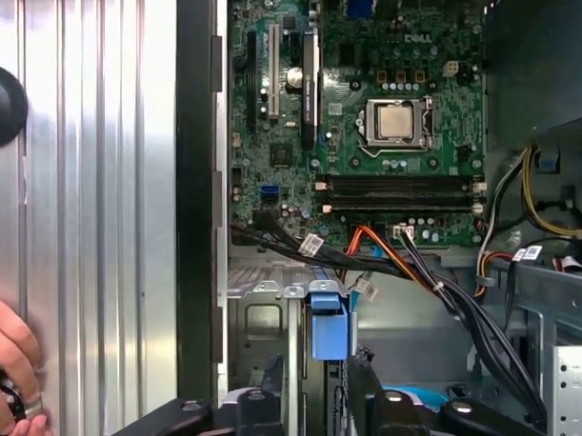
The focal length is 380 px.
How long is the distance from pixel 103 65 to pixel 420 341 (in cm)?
42.8

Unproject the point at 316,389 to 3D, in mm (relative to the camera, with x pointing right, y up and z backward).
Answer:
(16, -104, -226)

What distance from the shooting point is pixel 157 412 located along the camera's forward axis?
0.106 metres

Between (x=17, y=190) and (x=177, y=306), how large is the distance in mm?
289

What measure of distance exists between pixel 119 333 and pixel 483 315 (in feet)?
1.117

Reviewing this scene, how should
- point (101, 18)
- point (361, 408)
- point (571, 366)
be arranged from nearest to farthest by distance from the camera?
point (361, 408) → point (571, 366) → point (101, 18)

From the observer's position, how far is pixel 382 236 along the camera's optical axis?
0.327 meters

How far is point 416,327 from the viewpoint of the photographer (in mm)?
380

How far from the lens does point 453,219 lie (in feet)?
1.191

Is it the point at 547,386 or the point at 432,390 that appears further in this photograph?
the point at 432,390

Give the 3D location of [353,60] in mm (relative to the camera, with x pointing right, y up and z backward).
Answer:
(61, 152, -364)

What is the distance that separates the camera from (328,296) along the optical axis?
220 millimetres

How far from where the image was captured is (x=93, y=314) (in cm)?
38.1

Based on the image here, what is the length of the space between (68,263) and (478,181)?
412 millimetres

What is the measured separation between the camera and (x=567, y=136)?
30.5cm

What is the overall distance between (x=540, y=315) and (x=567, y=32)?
20.5 centimetres

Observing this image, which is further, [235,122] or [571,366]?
[235,122]

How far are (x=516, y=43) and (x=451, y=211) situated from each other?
15.6 centimetres

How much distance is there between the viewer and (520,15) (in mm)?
317

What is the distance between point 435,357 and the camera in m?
0.379

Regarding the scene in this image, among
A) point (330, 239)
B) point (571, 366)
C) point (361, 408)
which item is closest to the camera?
point (361, 408)

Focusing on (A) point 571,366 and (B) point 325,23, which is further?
(B) point 325,23

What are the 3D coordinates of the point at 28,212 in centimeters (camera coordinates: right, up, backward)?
(-26.6, 0.5, -38.1)
